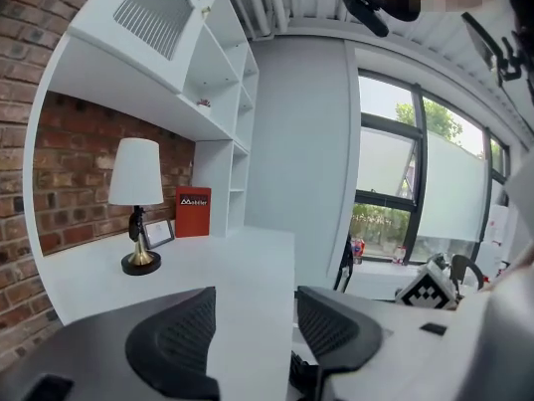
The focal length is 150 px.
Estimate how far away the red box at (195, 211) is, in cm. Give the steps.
Actual size ≈ 17.5 cm
Opposite edges: (175, 211), (210, 211)
Size in the image = 210 - 175 = 35 px
Distance from the camera = focal length × actual size / size in the image = 150 × 17.5 / 35 = 75.0 cm
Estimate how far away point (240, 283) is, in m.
0.419
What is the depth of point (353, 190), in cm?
116.7
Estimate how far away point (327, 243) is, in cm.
127.4
